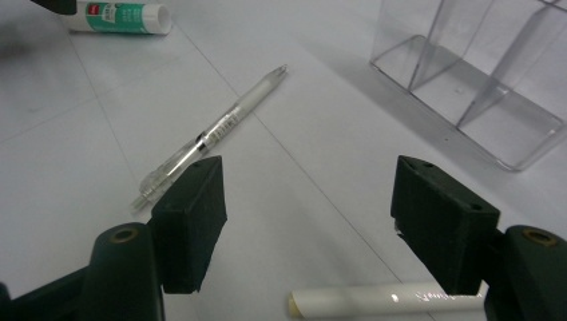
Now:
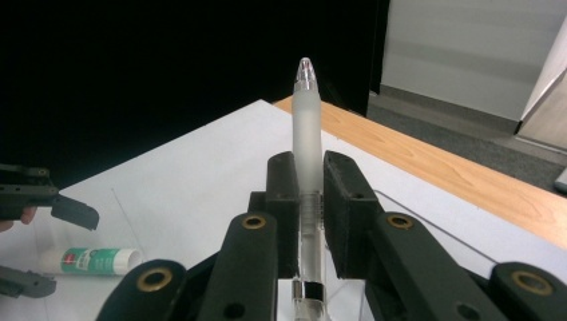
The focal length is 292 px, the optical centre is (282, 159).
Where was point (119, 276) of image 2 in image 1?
[149, 37]
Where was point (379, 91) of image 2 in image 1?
out of view
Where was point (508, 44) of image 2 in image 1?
out of view
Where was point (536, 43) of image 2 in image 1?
out of view
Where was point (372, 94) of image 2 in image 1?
out of view
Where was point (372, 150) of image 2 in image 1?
out of view
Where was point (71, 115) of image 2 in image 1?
out of view
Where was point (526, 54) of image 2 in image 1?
out of view
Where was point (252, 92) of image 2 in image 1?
out of view
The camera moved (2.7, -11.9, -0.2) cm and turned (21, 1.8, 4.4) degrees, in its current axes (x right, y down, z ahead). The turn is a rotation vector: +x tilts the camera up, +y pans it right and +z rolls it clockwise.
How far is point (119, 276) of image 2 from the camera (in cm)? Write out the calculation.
Same point in image 1: (149, 37)
Lens distortion: small
With the camera's turn undone = (149, 37) rotated by (-21, -1.8, -4.4) degrees = (143, 160)
Shift in y = 160 - 276 = -116 px
Pixels from centre = 160 - 159 = 1 px
Depth = (focal length × move down - pixels from centre × move ahead) / shift = (292 × (-11.9) - 1 × (-0.2)) / (-116) = (-3474.8 - (-0.2)) / (-116) = -3474.6 / (-116) = 30.0 cm
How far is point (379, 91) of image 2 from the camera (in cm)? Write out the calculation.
Same point in image 1: out of view, so can't triangulate
Depth by eye ≈ 185.0 cm
